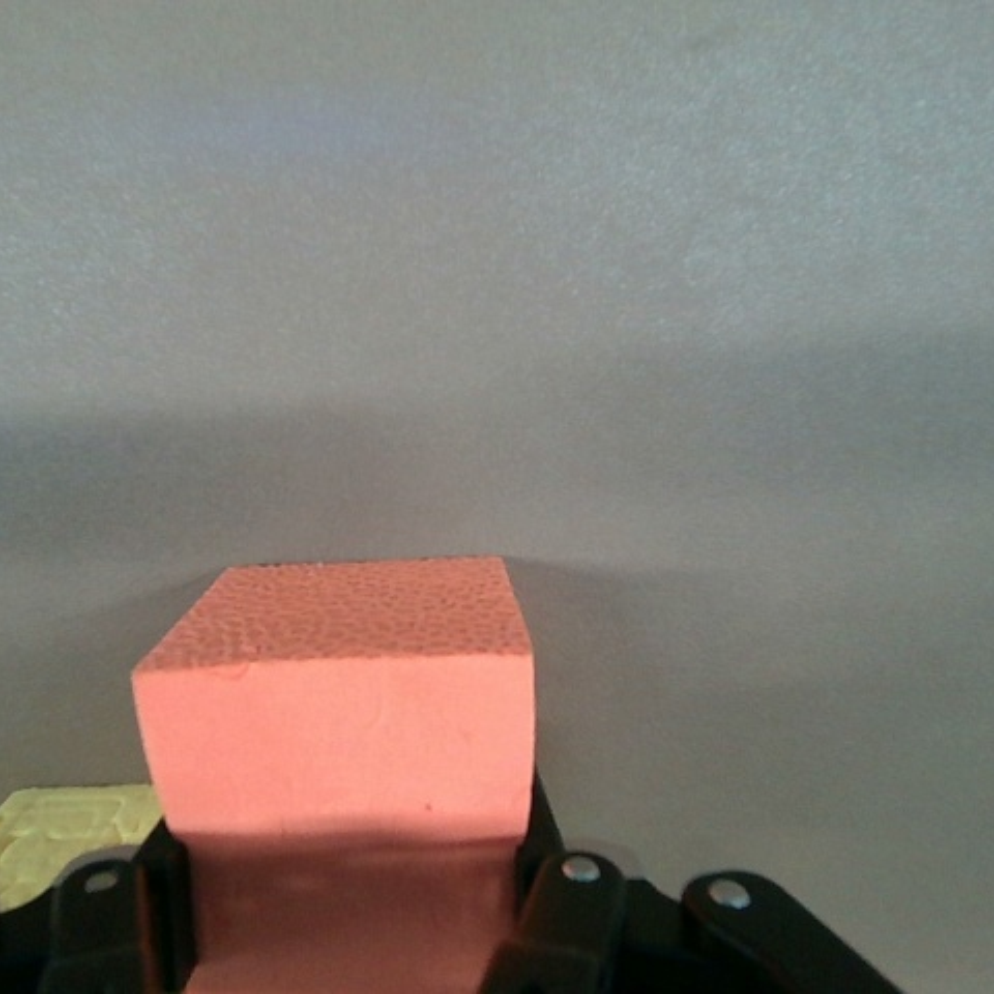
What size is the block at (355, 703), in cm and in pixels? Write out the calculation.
Real span ~ 5.9 cm
Edges: (136, 715), (534, 695)
Span in pixels = sqrt((534 - 136)**2 + (715 - 695)**2) = 399 px
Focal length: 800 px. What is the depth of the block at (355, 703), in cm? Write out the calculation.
Depth = focal length * real span / span in pixels = 800 * 5.9 / 399 = 11.8 cm
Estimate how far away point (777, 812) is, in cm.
18.5
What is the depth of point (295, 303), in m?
0.164
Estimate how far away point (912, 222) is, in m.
0.156
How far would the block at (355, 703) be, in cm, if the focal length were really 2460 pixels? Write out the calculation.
Depth = focal length * real span / span in pixels = 2460 * 5.9 / 399 = 36.4 cm
